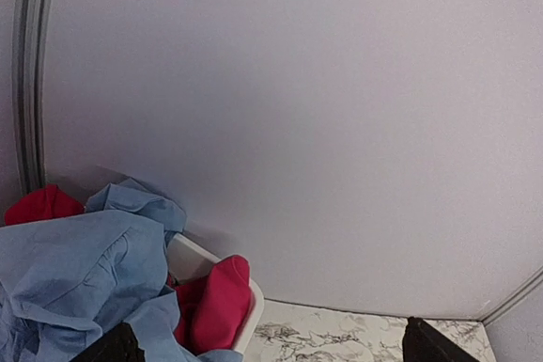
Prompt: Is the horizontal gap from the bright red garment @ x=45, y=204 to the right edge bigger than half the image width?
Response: Yes.

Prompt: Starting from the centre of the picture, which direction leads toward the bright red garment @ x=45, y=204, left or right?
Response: Left.

